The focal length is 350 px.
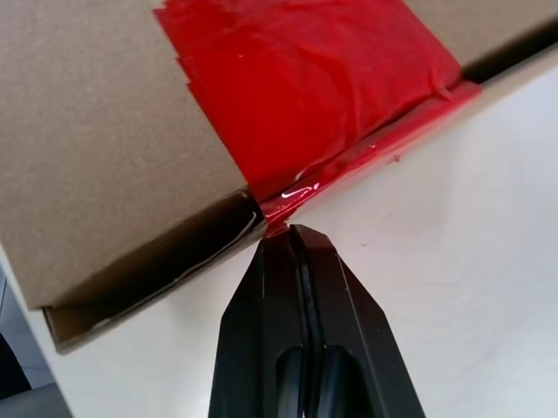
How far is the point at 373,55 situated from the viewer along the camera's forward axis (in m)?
0.081

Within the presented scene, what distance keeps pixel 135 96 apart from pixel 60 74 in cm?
1.9

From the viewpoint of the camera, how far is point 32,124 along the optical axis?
0.248 feet

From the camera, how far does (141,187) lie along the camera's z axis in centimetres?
7.3

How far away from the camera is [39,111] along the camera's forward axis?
0.077m

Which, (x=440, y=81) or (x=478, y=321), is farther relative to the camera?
(x=478, y=321)

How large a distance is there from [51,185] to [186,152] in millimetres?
28

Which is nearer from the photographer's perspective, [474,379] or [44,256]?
[44,256]

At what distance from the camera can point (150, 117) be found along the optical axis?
7.7cm

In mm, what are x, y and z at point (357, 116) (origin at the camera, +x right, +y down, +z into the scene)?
(19, -21, 78)

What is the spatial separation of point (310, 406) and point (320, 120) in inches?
2.26

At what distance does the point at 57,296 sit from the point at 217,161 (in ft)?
0.134

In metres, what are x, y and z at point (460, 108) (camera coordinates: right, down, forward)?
(0.042, -0.022, 0.076)

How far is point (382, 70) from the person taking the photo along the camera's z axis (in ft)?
0.261

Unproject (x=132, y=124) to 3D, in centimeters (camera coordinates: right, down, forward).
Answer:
(-3.1, -1.9, 7.6)

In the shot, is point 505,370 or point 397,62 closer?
point 397,62

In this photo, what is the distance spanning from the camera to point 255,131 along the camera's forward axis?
0.245 ft

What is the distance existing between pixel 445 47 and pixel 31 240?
0.332 feet

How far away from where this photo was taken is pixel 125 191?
0.072 meters

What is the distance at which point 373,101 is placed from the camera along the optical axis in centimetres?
7.8

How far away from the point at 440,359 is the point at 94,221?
132 mm
